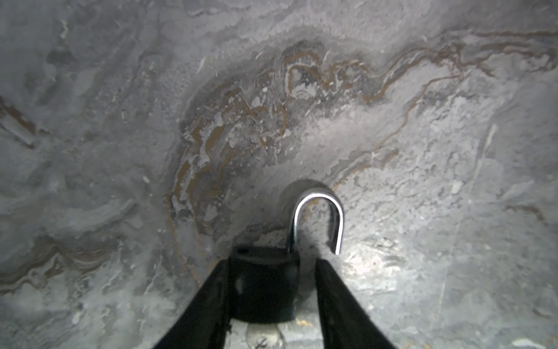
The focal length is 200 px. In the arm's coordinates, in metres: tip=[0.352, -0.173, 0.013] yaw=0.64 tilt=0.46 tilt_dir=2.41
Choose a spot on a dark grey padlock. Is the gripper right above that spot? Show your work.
Dark grey padlock: at (264, 268)
Where the gripper would land: (272, 276)
Gap right in the image ≈ -0.003 m
Gap up in the image ≈ 0.008 m
Image right, in the arm's axes = (cos(yaw), sin(yaw)) = (cos(0.64), sin(0.64)) = (0.802, 0.597)
Image up, in the arm's axes = (-sin(yaw), cos(yaw)) = (-0.597, 0.802)
Move = gap right × image right + gap up × image up = -0.003 × (0.802, 0.597) + 0.008 × (-0.597, 0.802) = (-0.007, 0.005) m
New position = tip + move = (0.352, -0.173) + (-0.007, 0.005) = (0.345, -0.168) m
Distance to move = √((-0.007)² + 0.005²) = 0.009 m
Lined up (within 0.02 m)? 0.009 < 0.02, so yes
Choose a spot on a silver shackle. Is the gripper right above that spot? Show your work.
Silver shackle: at (314, 193)
Where the gripper would land: (272, 276)
Gap right in the image ≈ 0.020 m
Gap up in the image ≈ 0.037 m
Image right, in the arm's axes = (cos(yaw), sin(yaw)) = (cos(0.64), sin(0.64)) = (0.802, 0.597)
Image up, in the arm's axes = (-sin(yaw), cos(yaw)) = (-0.597, 0.802)
Move = gap right × image right + gap up × image up = 0.020 × (0.802, 0.597) + 0.037 × (-0.597, 0.802) = (-0.006, 0.042) m
New position = tip + move = (0.352, -0.173) + (-0.006, 0.042) = (0.346, -0.131) m
Distance to move = √((-0.006)² + 0.042²) = 0.042 m
Lined up (within 0.02 m)? 0.042 ≥ 0.02, so no
